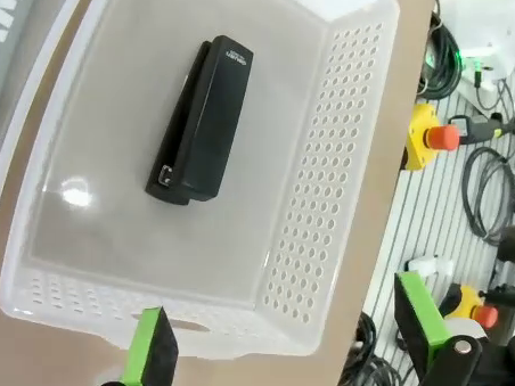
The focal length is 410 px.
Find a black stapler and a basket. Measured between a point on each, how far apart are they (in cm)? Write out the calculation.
Black stapler: pixel (193, 157), depth ~ 24.6 cm
Basket: pixel (240, 265), depth ~ 32.7 cm
Difference in the image plane ~ 8.5 cm
Depth difference = 32.7 - 24.6 = 8.1 cm
Distance = sqrt(difference in the image plane**2 + depth difference**2) = sqrt(8.5**2 + 8.1**2) = 11.7 cm
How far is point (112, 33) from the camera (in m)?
0.26
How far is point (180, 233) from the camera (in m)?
0.30
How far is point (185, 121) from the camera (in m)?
0.28
